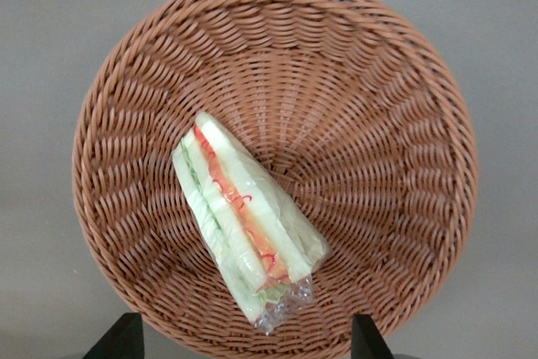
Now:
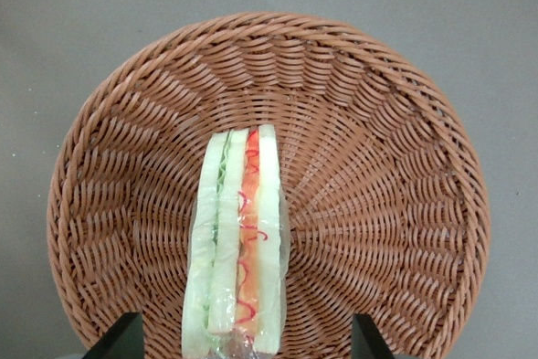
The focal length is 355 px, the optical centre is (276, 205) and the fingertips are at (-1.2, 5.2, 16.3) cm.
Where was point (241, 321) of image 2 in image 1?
[269, 269]
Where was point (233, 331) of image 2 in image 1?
[268, 280]
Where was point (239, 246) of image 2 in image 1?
[236, 218]
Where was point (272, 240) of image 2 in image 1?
[256, 196]
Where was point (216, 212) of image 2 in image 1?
[206, 207]
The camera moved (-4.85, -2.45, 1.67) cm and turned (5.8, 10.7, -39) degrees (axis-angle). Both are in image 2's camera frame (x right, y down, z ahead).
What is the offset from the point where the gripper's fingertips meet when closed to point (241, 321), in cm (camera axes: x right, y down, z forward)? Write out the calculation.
Match in image 1: (269, 269)
Lens distortion: small
With the camera's turn undone = (269, 269) rotated by (-5.8, -10.7, 39) degrees = (152, 264)
Parallax in x = 152 - 241 = -89 px
Pixels from centre = 152 - 276 = -124 px
Depth = (focal length * move right - pixels from centre * move ahead) / parallax = (355 * (-4.85) - (-124) * 1.67) / (-89) = (-1721.75 - (-207.08)) / (-89) = -1514.67 / (-89) = 17.0 cm
Right of the camera = (x - centre x) * depth / focal length = (241 - 276) * 17.0 / 355 = -1.7 cm
Down from the camera = (y - centre y) * depth / focal length = (321 - 205) * 17.0 / 355 = 5.6 cm
Offset = (right, down, depth) - fingertips = (-1.7, 5.6, 17.0) - (-1.2, 5.2, 16.3) = (-0.5, 0.4, 0.7) cm
Between the fingers? maybe
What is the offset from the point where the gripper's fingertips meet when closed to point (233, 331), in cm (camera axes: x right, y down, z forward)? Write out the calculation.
Match in image 1: (268, 280)
Lens distortion: small
With the camera's turn undone = (268, 280) rotated by (-5.8, -10.7, 39) degrees = (144, 273)
Parallax in x = 144 - 233 = -89 px
Pixels from centre = 144 - 276 = -132 px
Depth = (focal length * move right - pixels from centre * move ahead) / parallax = (355 * (-4.85) - (-132) * 1.67) / (-89) = (-1721.75 - (-220.44)) / (-89) = -1501.31 / (-89) = 16.9 cm
Right of the camera = (x - centre x) * depth / focal length = (233 - 276) * 16.9 / 355 = -2.0 cm
Down from the camera = (y - centre y) * depth / focal length = (331 - 205) * 16.9 / 355 = 6.0 cm
Offset = (right, down, depth) - fingertips = (-2.0, 6.0, 16.9) - (-1.2, 5.2, 16.3) = (-0.8, 0.8, 0.6) cm
Between the fingers? yes
